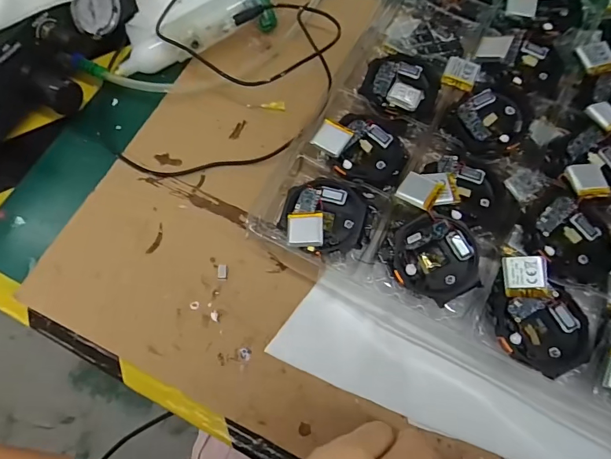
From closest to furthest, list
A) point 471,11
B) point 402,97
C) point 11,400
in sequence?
point 402,97 < point 471,11 < point 11,400

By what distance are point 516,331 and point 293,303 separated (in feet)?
0.442

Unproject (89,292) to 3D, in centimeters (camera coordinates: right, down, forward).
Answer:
(-14.7, 4.3, 28.2)

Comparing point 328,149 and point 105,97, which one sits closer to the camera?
point 328,149

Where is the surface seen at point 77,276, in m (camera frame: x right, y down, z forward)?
(-0.157, 0.032, 0.285)

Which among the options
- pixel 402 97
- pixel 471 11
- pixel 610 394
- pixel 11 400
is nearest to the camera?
pixel 610 394

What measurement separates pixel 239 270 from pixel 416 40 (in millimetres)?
220

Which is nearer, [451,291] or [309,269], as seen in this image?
[451,291]

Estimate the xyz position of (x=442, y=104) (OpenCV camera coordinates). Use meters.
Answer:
(0.097, -0.089, 0.294)

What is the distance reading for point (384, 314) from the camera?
0.881ft

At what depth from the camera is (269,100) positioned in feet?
1.094

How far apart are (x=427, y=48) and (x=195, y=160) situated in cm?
19.7

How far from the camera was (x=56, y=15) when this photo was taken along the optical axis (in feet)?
1.025

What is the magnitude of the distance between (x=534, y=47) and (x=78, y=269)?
0.366 m

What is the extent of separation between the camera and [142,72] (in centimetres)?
34.7

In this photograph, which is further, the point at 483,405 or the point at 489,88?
the point at 489,88

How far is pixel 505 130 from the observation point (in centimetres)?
28.3

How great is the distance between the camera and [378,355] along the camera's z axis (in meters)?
0.259

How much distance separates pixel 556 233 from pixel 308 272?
15.7 cm

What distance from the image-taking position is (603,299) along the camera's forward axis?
0.246m

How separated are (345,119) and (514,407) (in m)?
0.209

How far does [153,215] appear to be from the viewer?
0.301 m

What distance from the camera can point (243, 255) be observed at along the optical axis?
288 millimetres
